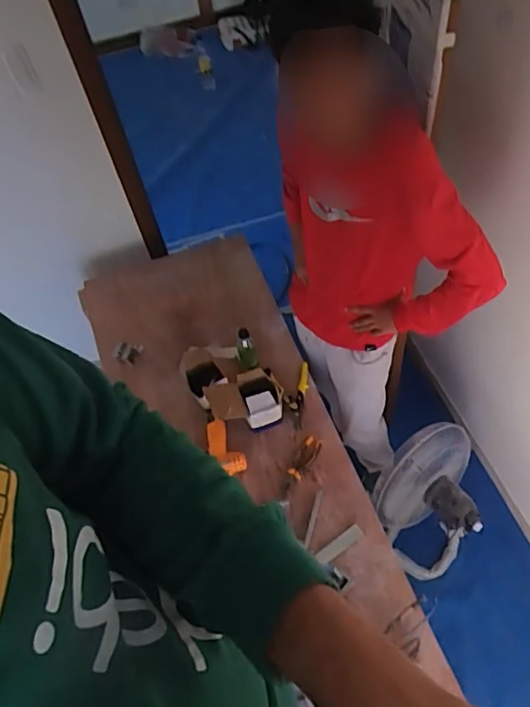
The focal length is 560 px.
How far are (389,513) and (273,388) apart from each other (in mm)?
658

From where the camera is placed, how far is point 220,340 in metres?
1.782

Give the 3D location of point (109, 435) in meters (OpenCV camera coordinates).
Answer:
(-0.098, 0.053, 0.358)

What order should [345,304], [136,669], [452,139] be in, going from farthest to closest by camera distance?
[452,139] → [345,304] → [136,669]

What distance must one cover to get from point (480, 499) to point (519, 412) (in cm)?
34.7

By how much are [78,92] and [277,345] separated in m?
1.039

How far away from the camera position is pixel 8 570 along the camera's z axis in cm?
23.1

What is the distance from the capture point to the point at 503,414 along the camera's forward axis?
1960mm

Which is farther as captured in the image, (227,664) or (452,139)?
(452,139)

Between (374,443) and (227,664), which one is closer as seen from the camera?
(227,664)

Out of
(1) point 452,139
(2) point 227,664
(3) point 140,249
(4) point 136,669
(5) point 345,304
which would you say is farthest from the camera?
(3) point 140,249

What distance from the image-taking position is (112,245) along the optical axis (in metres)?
2.105

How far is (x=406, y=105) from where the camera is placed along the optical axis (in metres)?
0.940

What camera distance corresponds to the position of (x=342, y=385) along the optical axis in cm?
162.5

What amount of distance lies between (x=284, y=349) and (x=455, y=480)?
69.6cm

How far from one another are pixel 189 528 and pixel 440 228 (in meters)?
0.905

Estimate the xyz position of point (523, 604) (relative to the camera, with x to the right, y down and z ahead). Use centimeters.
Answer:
(90.6, 87.7, 182.9)

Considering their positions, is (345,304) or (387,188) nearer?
(387,188)

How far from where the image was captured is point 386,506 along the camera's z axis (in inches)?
71.93

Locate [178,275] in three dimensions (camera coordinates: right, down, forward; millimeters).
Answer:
(-284, -256, 1926)

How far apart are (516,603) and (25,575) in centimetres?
204.3

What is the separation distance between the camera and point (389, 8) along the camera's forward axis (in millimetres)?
1249

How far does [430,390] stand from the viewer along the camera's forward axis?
222.9 cm
